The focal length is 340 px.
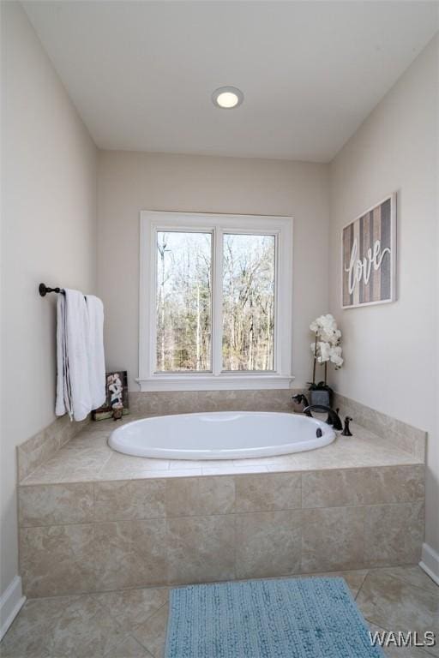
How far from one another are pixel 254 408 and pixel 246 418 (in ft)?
0.68

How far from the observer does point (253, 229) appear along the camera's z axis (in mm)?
2771

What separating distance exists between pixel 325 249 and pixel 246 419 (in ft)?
5.03

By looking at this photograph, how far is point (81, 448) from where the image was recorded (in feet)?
6.38

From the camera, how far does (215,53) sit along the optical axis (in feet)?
5.60

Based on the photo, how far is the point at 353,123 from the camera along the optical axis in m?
2.29

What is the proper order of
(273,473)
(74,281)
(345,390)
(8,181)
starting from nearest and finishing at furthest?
(8,181), (273,473), (74,281), (345,390)

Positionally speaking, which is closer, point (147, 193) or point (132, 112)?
point (132, 112)

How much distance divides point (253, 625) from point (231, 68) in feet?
8.51

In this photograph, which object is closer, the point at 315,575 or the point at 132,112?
the point at 315,575

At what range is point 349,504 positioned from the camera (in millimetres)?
1671

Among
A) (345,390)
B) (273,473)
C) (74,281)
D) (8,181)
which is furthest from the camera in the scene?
(345,390)

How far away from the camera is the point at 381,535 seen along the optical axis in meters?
1.69

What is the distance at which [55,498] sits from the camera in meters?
1.51

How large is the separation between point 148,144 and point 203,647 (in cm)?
289

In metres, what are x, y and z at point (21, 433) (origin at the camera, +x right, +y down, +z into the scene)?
(-0.88, 0.47, 1.51)

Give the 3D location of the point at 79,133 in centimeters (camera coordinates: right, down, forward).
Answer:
(-91, -127, 222)

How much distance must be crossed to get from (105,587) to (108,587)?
0.01 m

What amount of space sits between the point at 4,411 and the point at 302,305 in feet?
7.22

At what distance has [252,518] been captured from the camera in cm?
160

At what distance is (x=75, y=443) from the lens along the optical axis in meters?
2.03

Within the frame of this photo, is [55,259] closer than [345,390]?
Yes

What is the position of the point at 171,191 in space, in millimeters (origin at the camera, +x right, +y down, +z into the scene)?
(-379, -1076, 2674)
